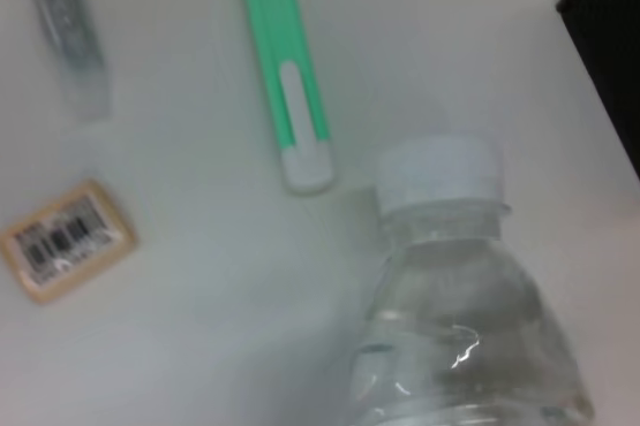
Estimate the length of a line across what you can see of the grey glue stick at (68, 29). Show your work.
True size ≈ 1.4 cm
Opposite edges: (45, 37), (92, 21)
Apparent size = √((92 - 45)² + (37 - 21)²) = 50 px
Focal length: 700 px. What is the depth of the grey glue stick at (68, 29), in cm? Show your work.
Depth = focal length × true size / apparent size = 700 × 1.4 / 50 = 19.6 cm
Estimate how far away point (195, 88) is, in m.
0.215
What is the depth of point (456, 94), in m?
0.219
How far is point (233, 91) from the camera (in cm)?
21.5
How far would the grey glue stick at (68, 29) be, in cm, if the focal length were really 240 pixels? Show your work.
Depth = focal length × true size / apparent size = 240 × 1.4 / 50 = 6.7 cm
